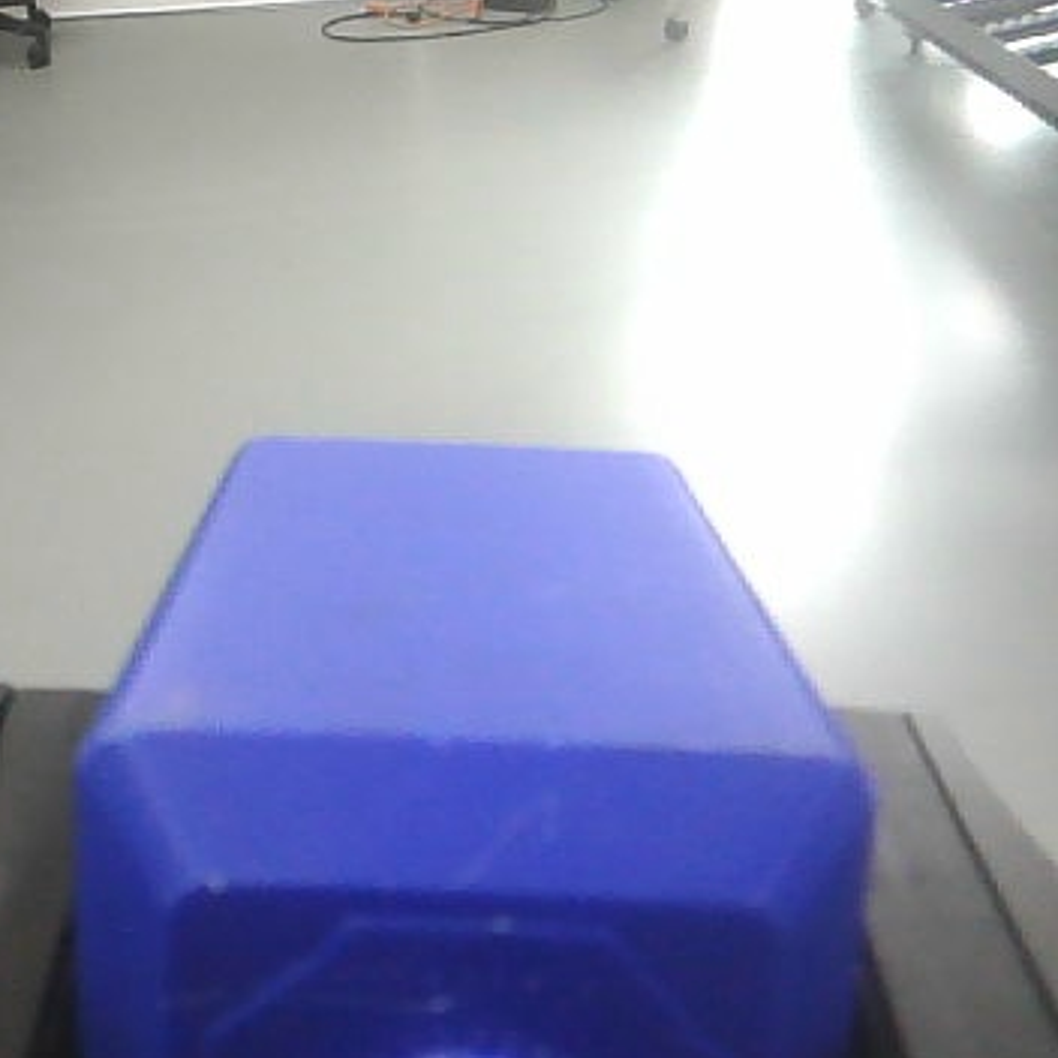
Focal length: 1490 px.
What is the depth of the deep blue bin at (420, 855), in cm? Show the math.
Physical span ~ 4.2 cm
Opposite edges: (79, 855), (864, 855)
Apparent span = 864 - 79 = 785 px
Depth = focal length * physical span / apparent span = 1490 * 4.2 / 785 = 8.0 cm
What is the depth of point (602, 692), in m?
0.085
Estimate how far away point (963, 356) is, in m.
2.222
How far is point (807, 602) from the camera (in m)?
1.737
